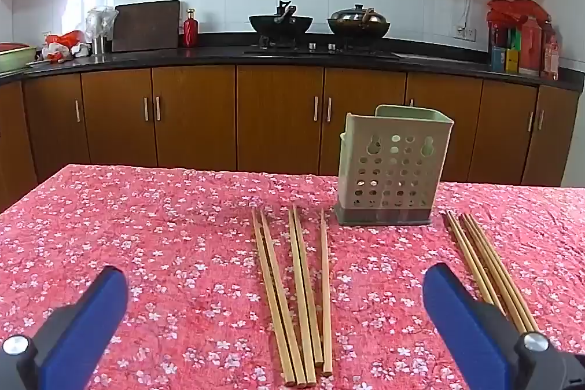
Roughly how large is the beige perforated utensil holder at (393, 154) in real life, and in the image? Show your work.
Actual size ≈ 15.9 cm
Opposite edges: (388, 224), (399, 106)
Apparent size = √((399 − 388)² + (224 − 106)²) = 119 px
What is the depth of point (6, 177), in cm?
140.7
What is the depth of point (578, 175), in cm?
154.5
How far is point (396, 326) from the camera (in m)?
0.28
